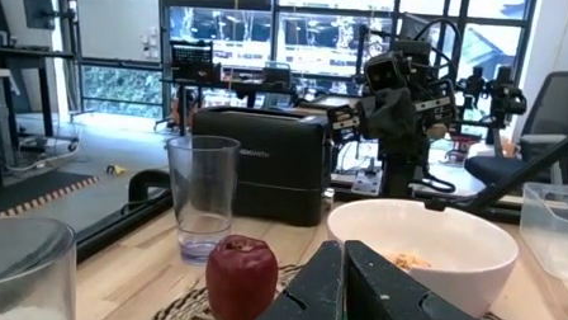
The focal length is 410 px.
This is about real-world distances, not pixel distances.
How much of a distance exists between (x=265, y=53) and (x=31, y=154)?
2460mm

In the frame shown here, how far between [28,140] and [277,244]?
418.6 centimetres

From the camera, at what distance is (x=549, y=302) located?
1.448ft

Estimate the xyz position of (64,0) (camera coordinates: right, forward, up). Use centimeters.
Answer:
(-246.7, 483.7, 178.1)

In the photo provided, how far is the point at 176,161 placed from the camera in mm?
479

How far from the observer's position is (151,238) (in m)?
0.574

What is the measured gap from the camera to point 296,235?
60.7 cm

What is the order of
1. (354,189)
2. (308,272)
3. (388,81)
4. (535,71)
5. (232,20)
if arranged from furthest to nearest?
(232,20) → (535,71) → (354,189) → (388,81) → (308,272)

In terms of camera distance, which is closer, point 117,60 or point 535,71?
point 535,71

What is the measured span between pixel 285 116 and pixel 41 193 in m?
3.058

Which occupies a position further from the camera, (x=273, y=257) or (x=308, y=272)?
(x=273, y=257)

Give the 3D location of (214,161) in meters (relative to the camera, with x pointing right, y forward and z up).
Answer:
(-0.079, 0.479, -0.003)

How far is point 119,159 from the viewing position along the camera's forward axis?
150.24 inches

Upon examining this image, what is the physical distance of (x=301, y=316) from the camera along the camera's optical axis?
0.063 metres

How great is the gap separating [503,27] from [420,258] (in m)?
4.214

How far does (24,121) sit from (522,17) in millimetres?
5078

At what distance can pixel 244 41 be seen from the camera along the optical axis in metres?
4.543

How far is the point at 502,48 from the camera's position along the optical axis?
12.860ft

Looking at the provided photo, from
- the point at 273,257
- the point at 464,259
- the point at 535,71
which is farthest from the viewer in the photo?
the point at 535,71

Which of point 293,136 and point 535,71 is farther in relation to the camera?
point 535,71

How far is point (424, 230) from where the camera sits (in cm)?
47.3

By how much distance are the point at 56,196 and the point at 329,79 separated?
2.742 m

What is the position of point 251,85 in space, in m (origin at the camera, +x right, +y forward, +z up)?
(-0.308, 4.061, 0.713)
